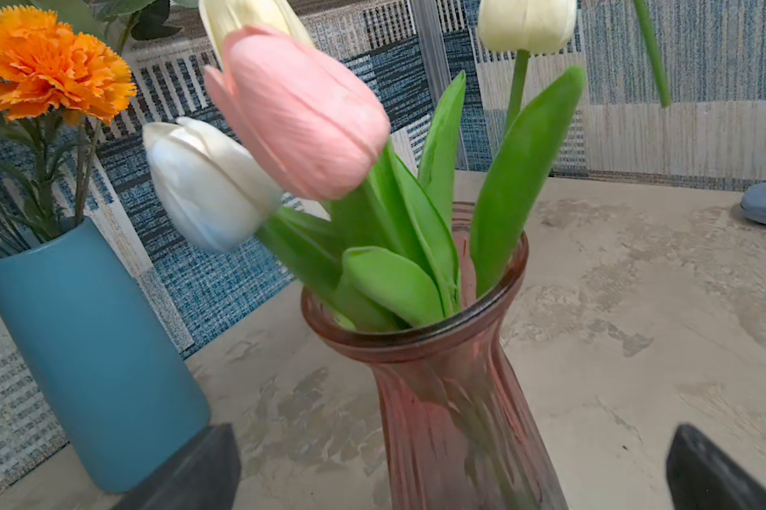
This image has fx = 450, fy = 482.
TCP-closest the pink tulip at [305, 113] or the blue vase ... pink tulip
the white tulip at [220, 196] lateral displacement from the gripper axis (m; count right as positive) ... -0.068
Wrist camera up/down from the tool axis toward the white tulip at [220, 196] ... up
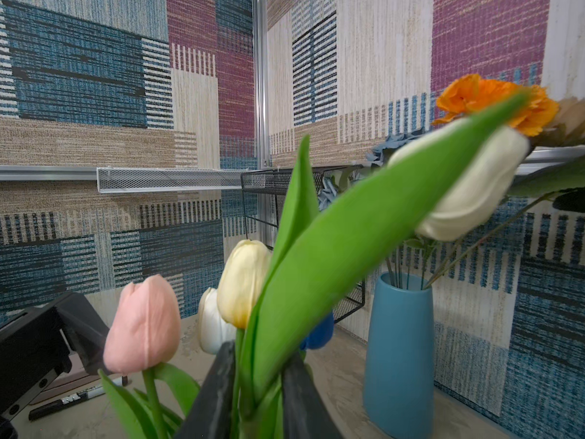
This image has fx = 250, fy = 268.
TCP-closest the blue vase at [399, 343] or the pink tulip ... pink tulip
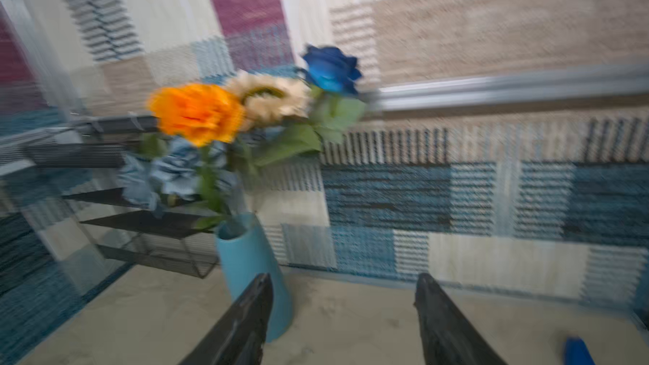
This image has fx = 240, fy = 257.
TCP-closest the blue vase or the blue tulip at [333, 73] ... blue tulip
